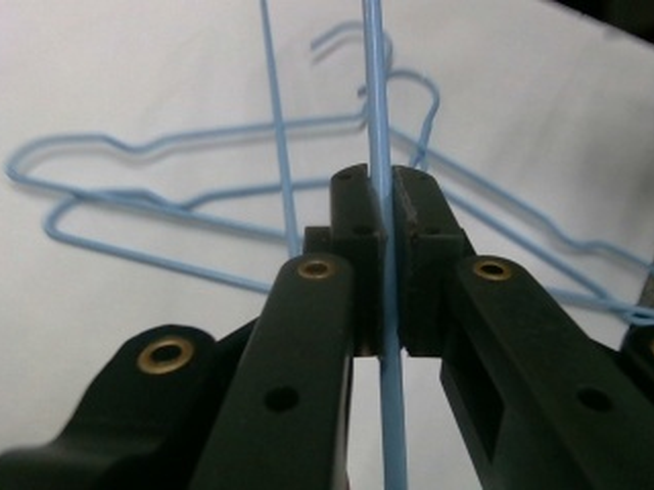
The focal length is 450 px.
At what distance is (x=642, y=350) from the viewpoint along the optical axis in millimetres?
61

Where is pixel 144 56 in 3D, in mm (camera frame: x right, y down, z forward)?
(-131, -137, 327)

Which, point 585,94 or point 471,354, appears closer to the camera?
point 471,354

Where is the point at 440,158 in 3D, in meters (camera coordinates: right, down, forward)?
(0.077, -0.059, 0.296)

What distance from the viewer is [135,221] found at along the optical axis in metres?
0.260

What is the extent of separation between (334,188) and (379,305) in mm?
32

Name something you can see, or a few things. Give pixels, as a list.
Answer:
- blue hanger [383,182]

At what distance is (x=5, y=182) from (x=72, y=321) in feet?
0.338

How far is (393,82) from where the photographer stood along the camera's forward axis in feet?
1.085

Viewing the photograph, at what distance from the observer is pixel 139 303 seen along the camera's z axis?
236mm

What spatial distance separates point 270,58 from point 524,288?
0.310m

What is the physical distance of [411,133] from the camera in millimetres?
307

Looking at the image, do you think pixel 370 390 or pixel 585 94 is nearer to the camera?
pixel 370 390

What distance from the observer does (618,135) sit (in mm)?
316

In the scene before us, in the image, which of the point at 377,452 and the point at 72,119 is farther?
the point at 72,119

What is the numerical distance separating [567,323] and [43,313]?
0.803 feet

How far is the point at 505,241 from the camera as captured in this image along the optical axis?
0.878 ft

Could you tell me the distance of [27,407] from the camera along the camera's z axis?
0.209m
